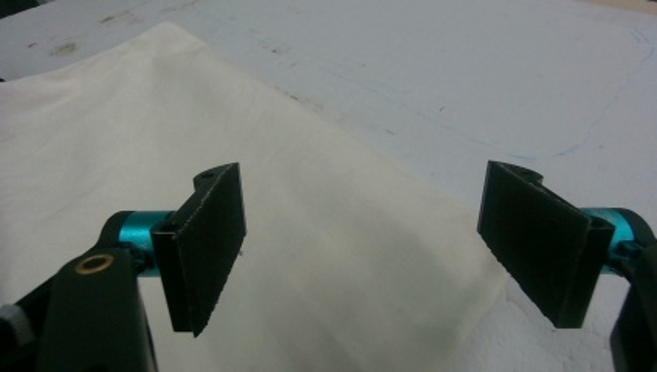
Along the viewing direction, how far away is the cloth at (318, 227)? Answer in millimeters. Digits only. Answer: 163
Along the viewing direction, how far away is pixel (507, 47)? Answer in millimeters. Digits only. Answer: 251
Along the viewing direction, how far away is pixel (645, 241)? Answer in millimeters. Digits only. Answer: 71
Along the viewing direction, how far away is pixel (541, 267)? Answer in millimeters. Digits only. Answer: 79
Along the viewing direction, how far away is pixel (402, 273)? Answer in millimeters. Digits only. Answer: 145
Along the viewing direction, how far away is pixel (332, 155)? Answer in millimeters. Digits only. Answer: 194
